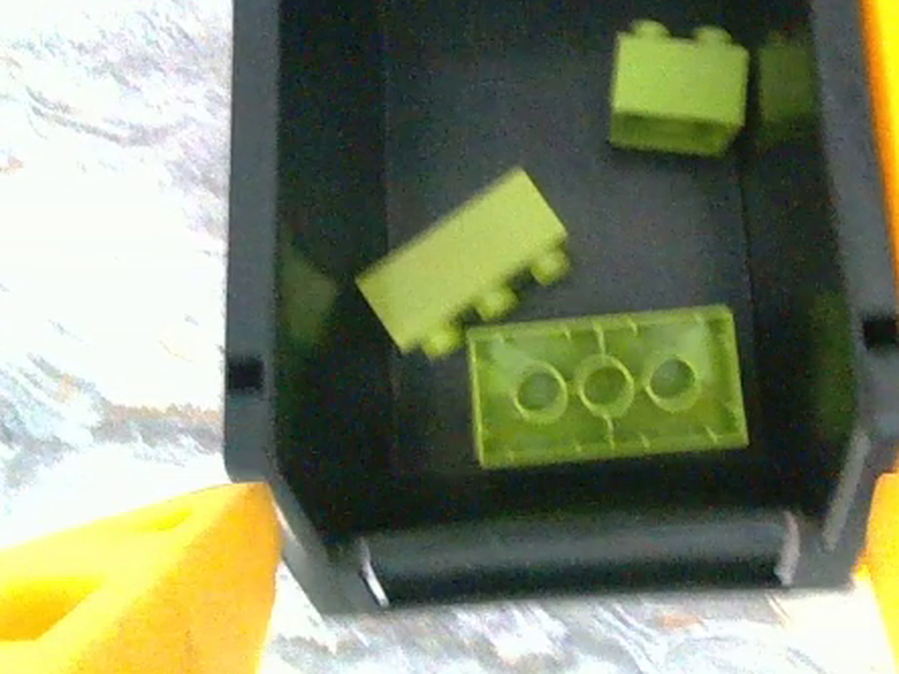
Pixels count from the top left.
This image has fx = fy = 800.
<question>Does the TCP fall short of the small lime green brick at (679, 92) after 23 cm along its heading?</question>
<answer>no</answer>
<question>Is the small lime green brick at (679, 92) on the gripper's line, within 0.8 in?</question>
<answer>no</answer>
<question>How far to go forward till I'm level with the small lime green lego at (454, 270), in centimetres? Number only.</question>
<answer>9</answer>
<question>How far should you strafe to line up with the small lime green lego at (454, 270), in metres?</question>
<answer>left by 0.03</answer>
